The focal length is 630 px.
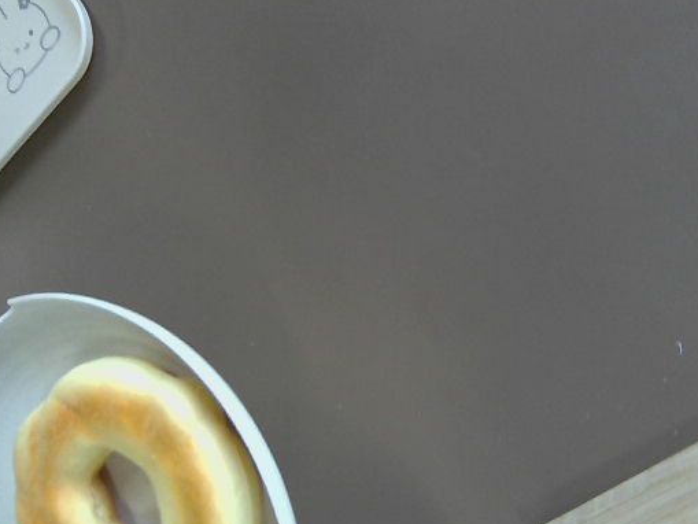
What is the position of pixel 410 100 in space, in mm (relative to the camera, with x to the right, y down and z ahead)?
(32, -83, 323)

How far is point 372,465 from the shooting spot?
14.12 inches

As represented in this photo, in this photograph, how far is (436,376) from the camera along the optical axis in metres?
0.337

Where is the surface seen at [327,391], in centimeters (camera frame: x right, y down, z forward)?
(-1.2, 7.3, 36.4)

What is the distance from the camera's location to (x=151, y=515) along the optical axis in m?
0.246

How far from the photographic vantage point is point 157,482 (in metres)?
0.221

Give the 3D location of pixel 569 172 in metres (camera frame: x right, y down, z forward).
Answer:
(0.105, -0.043, 0.298)

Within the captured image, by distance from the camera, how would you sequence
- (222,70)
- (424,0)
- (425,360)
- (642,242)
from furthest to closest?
(222,70) > (425,360) > (424,0) > (642,242)

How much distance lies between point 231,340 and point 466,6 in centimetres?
23.0

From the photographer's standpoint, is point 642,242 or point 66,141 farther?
point 66,141

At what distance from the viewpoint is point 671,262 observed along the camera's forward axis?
0.940 ft

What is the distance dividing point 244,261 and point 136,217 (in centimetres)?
8.2

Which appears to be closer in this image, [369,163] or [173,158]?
[369,163]

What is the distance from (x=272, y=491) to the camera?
0.219m

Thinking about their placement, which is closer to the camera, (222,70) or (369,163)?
(369,163)

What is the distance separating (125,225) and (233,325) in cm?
9.8

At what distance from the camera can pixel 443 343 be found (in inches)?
13.12

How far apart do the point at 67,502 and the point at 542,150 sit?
25.2cm

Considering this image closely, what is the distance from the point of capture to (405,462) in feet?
1.150

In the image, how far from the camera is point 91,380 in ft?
0.757

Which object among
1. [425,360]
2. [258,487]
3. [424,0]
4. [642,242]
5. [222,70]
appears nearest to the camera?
[258,487]

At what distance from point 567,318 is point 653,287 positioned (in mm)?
41

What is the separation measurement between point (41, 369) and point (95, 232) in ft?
0.530
